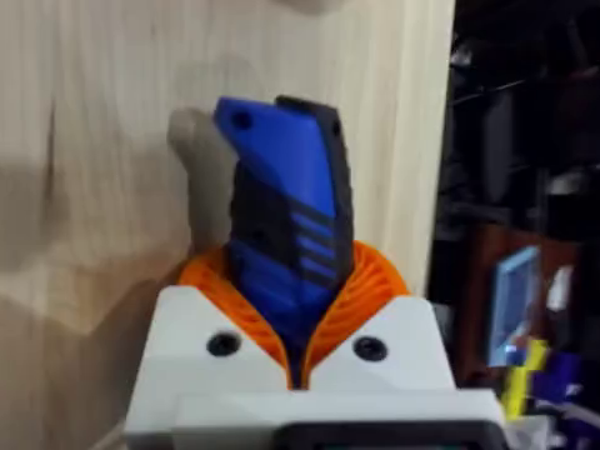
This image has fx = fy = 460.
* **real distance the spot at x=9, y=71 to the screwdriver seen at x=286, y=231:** 3.5in
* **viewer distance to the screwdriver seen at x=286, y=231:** 5.8in
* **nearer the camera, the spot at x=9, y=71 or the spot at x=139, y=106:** The spot at x=9, y=71
